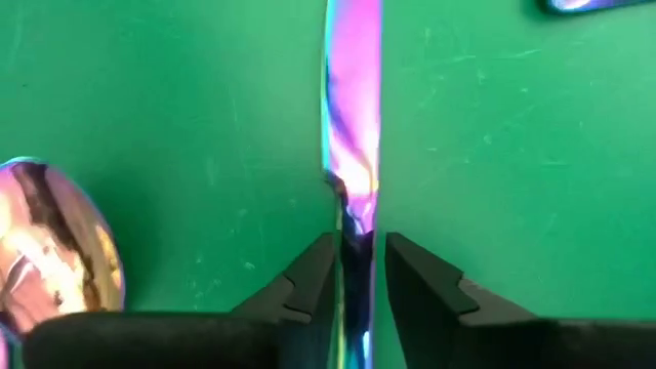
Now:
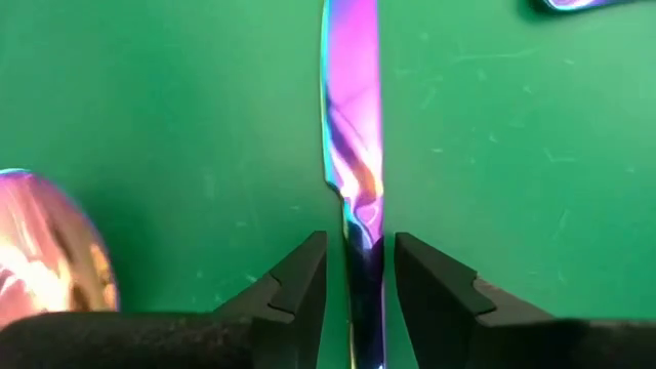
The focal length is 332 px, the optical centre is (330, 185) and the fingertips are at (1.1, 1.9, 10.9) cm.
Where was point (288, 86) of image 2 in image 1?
[290, 81]
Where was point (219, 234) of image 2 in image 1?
[218, 221]
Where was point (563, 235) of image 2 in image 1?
[551, 236]
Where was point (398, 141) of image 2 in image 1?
[394, 141]
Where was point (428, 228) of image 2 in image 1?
[420, 224]
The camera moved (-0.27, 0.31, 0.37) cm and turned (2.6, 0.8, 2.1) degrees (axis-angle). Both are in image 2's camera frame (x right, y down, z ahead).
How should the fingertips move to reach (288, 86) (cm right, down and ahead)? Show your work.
In image 1: (290, 81)
Lens distortion: small
Without the rotation = (290, 81) rotated by (-2.6, -0.8, -2.1) degrees = (282, 99)
Shift in y = 99 - 86 = 13 px
Pixels from centre = 99 - 185 = -86 px
Depth = (focal length × move down - pixels from centre × move ahead) / shift = (332 × 0.31 - (-86) × 0.37) / 13 = (102.92 - (-31.82)) / 13 = 134.74 / 13 = 10.4 cm
Right of the camera = (x - centre x) × depth / focal length = (288 - 330) × 10.4 / 332 = -1.3 cm
Down from the camera = (y - centre y) × depth / focal length = (86 - 185) × 10.4 / 332 = -3.1 cm
From the fingertips = (right, down, depth) - fingertips = (-1.3, -3.1, 10.4) - (1.1, 1.9, 10.9) = (-2.4, -5.0, -0.5) cm
Between the fingers? no
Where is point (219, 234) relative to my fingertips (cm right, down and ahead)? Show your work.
In image 1: (218, 221)
Lens distortion: small
Without the rotation = (218, 221) rotated by (-2.6, -0.8, -2.1) degrees = (214, 241)
Shift in y = 241 - 234 = 7 px, too small to triangulate
Estimated depth ≈ 10.1 cm
Right of the camera = (x - centre x) × depth / focal length = (219 - 330) × 10.1 / 332 = -3.4 cm
Down from the camera = (y - centre y) × depth / focal length = (234 - 185) × 10.1 / 332 = 1.5 cm
From the fingertips = (right, down, depth) - fingertips = (-3.4, 1.5, 10.1) - (1.1, 1.9, 10.9) = (-4.5, -0.4, -0.8) cm
Between the fingers? maybe
